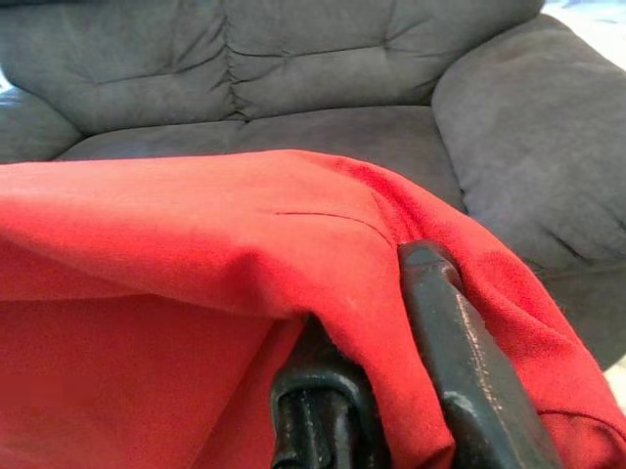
Prompt: Estimate how far from the lens the surface at (213, 221) is. [m] A rough figure will do. Just the number.
Response: 0.06

Prompt: distance from camera to the surface at (130, 231)? [m] A rough figure will do. Just the number.
Response: 0.06

Prompt: i need the depth for the surface at (456, 108)
[m] A rough figure will do. Just the number.
Response: 0.69

Prompt: Does the surface at (178, 281) sit beyond the 0.08 m mark from the camera? (Y/N)
Response: N

Prompt: Taking depth into account, what's the distance between the surface at (183, 30) and the surface at (476, 125)? [m] A rough figure will do. Just the number.
Response: 0.70

Prompt: How far from the camera would you say the surface at (476, 125) is? [m] A rough figure will do. Just the number.
Response: 0.60

Prompt: How far is the surface at (178, 281) away from the surface at (28, 84)? [m] A rough figure will do. Just the number.
Response: 1.25

